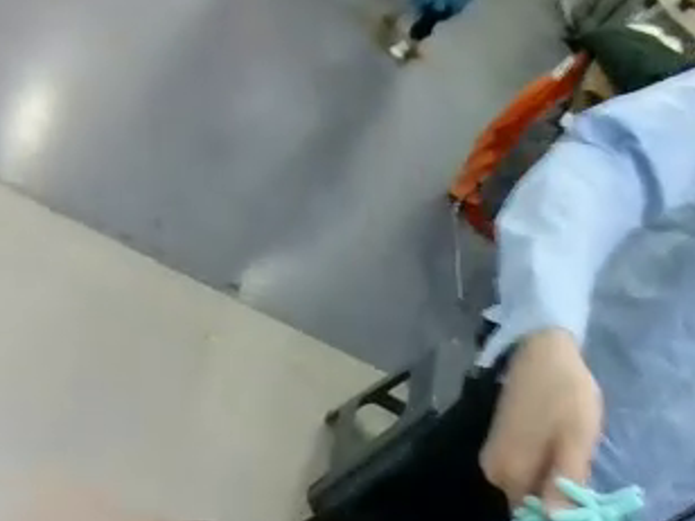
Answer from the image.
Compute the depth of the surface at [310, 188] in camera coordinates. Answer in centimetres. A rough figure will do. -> Estimated at 261 cm.
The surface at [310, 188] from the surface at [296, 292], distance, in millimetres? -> I'd say 477 mm.
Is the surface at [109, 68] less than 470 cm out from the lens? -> Yep.
